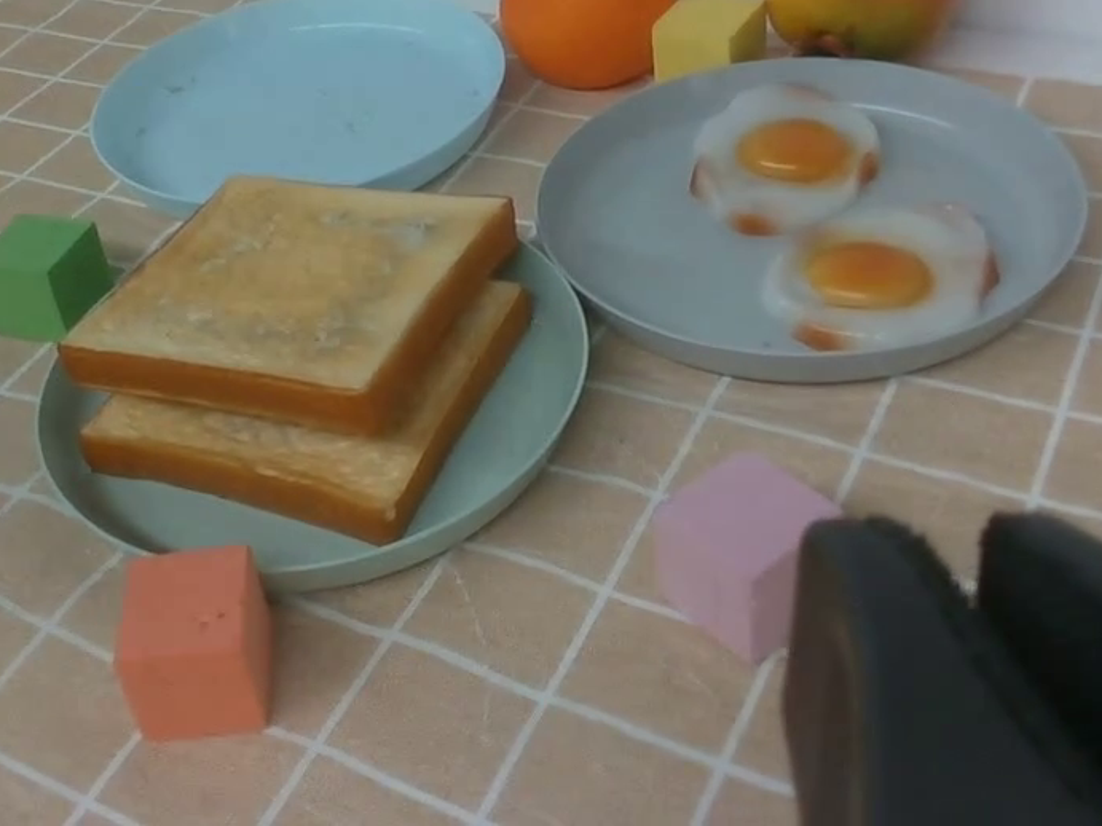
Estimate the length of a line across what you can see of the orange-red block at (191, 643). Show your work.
Real span ~ 4.9 cm
Edge pixels: (183, 552), (200, 738)
Span in the image = sqrt((200 - 183)**2 + (738 - 552)**2) = 187 px
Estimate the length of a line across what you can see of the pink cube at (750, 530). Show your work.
Real span ~ 4.7 cm
Edge pixels: (693, 619), (788, 474)
Span in the image = sqrt((788 - 693)**2 + (619 - 474)**2) = 173 px
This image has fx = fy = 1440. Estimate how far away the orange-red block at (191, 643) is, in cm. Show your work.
Depth = focal length * real span / span in the image = 1440 * 4.9 / 187 = 37.7 cm
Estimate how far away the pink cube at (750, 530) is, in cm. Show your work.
Depth = focal length * real span / span in the image = 1440 * 4.7 / 173 = 39.1 cm
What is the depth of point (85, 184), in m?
0.64
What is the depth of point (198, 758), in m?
0.39
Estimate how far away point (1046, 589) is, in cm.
9.8
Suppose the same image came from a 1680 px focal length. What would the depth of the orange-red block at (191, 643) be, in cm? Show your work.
Depth = focal length * real span / span in the image = 1680 * 4.9 / 187 = 44.0 cm
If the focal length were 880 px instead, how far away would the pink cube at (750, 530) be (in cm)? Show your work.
Depth = focal length * real span / span in the image = 880 * 4.7 / 173 = 23.9 cm
